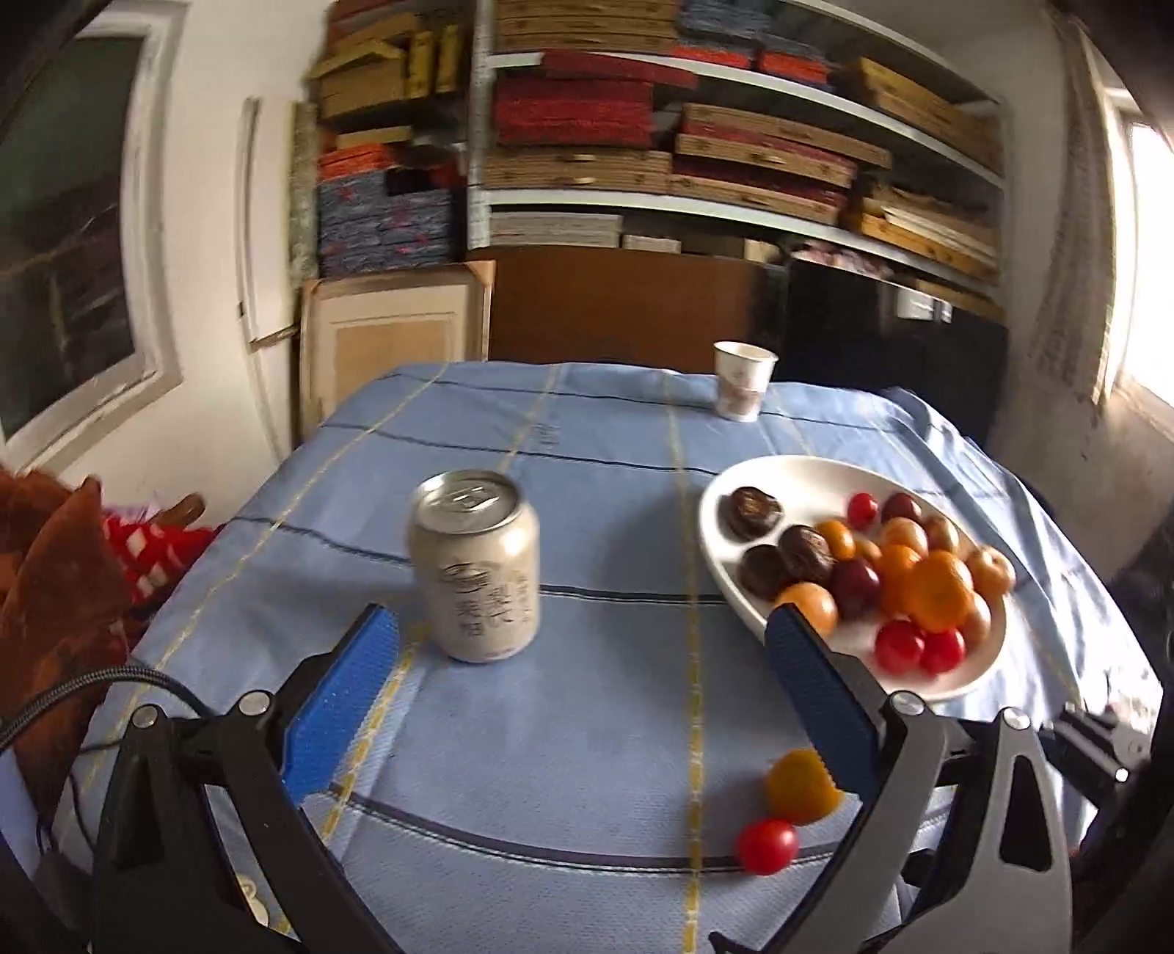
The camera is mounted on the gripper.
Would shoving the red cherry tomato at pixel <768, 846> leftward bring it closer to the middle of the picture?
yes

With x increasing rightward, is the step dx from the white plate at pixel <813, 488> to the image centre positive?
no

